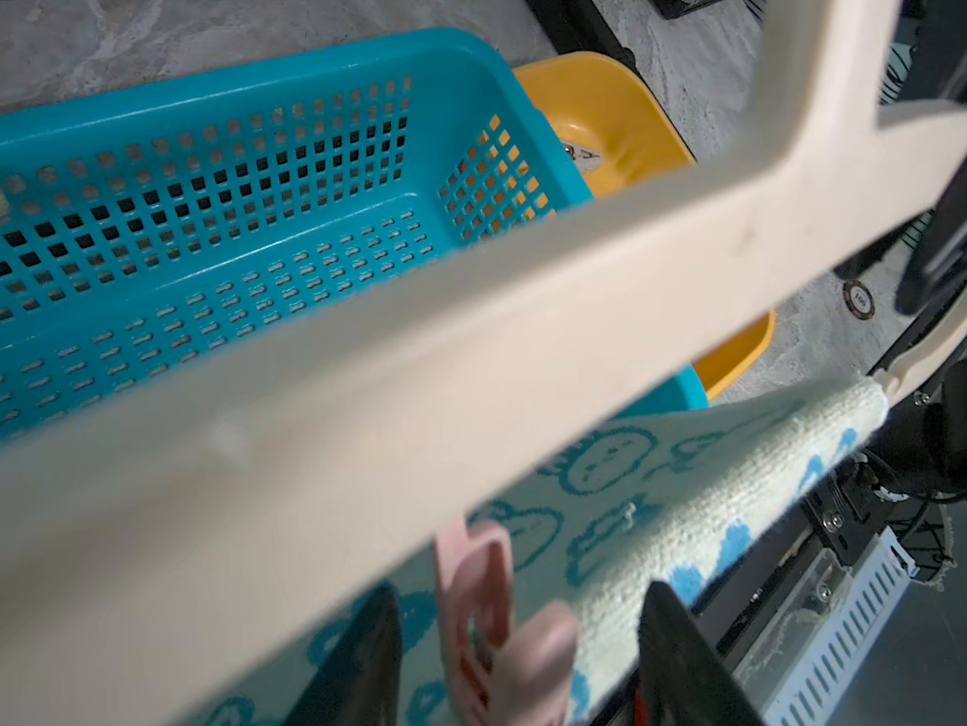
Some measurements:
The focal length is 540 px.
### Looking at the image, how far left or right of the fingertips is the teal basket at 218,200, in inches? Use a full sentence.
The left/right gap between the gripper fingers and the teal basket at 218,200 measures 6.2in left.

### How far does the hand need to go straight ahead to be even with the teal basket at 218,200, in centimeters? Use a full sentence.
In the pointing direction, the distance still to close between the jaws and the teal basket at 218,200 is 21.1cm.

